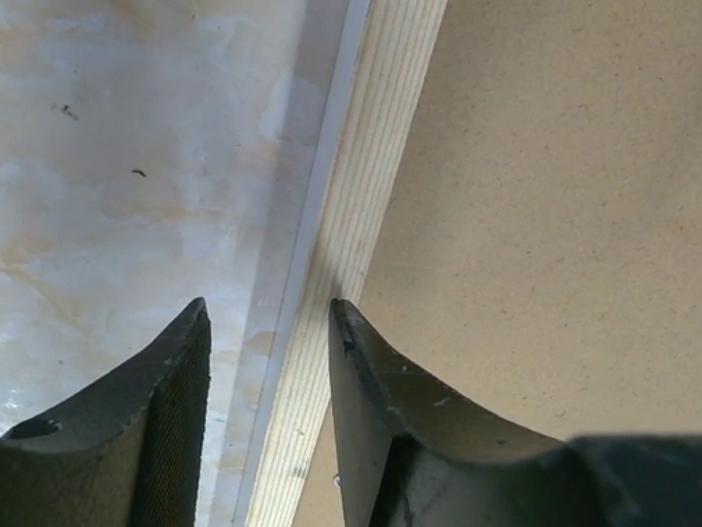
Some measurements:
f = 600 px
| distance camera to pixel (480,345) | 18.5 centimetres |
| pixel (282,17) observed depth | 13.1 centimetres |
| pixel (180,54) observed depth | 13.1 centimetres |
| camera range gap pixel (246,292) over pixel (178,359) | 6.9 centimetres |
| pixel (624,187) depth estimate | 16.4 centimetres |
